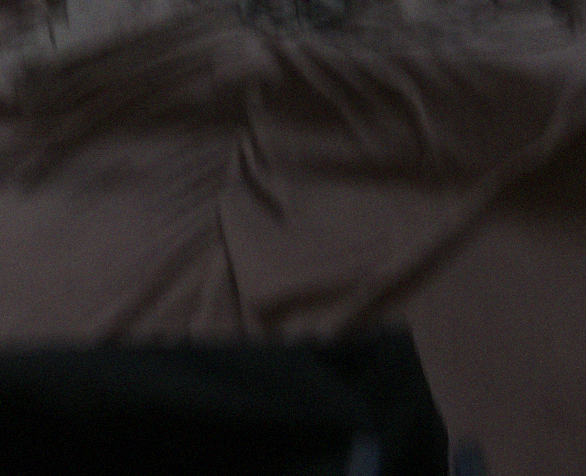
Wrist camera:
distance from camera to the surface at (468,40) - 33.3 centimetres
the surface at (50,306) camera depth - 24.0 centimetres
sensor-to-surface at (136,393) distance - 15.0 centimetres
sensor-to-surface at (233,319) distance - 21.6 centimetres
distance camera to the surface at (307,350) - 16.0 centimetres
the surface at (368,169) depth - 26.6 centimetres
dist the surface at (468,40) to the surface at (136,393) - 32.3 centimetres
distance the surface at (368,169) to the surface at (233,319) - 11.1 centimetres
